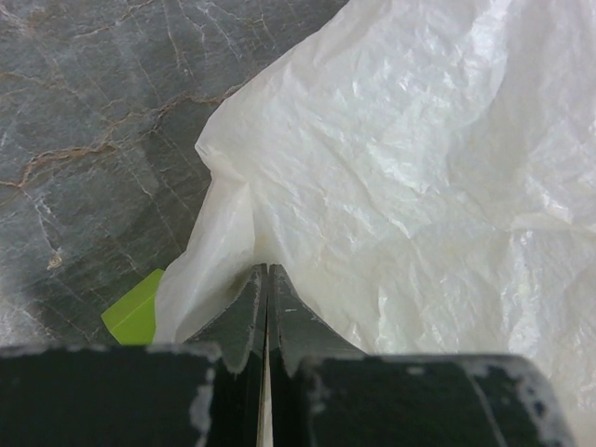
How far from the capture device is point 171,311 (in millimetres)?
135

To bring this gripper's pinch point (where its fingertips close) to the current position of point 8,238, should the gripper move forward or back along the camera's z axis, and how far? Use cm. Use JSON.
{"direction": "back", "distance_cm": 3.3}

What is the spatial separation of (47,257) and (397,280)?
0.447ft

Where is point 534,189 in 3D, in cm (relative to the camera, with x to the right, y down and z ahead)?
(11.5, -1.7, 20.3)

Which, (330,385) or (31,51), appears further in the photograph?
(31,51)

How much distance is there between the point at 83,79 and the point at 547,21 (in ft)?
0.704

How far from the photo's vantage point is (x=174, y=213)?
5.65 inches

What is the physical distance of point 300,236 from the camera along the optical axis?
0.163 meters

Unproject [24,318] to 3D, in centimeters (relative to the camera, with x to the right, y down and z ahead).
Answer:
(-8.4, 2.9, 11.8)

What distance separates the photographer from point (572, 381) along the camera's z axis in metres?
0.207

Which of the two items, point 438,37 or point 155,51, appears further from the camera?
point 438,37

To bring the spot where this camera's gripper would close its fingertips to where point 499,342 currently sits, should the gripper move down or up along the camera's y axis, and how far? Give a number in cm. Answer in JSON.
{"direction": "down", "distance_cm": 3.6}

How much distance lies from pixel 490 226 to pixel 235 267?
125mm

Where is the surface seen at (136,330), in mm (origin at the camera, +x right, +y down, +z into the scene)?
(-53, 35, 130)

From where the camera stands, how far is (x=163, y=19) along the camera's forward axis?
14.2cm

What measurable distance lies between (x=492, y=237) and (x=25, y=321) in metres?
0.193

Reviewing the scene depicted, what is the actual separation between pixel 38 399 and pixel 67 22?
5.33 inches

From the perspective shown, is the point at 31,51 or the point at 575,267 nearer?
the point at 31,51

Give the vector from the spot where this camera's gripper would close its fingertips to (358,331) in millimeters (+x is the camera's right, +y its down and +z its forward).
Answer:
(36, 27, 22)

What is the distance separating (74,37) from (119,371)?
0.133 m

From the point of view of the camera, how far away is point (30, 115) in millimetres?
119

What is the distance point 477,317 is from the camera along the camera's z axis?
0.190m

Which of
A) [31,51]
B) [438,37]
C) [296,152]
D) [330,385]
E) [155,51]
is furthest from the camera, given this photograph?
[438,37]

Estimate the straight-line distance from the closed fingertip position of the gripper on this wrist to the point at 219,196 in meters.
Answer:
0.034

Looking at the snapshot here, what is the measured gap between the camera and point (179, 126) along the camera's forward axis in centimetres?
14.5

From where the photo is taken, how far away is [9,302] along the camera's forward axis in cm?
11.6

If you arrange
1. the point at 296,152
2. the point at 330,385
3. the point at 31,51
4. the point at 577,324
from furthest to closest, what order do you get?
1. the point at 577,324
2. the point at 296,152
3. the point at 31,51
4. the point at 330,385
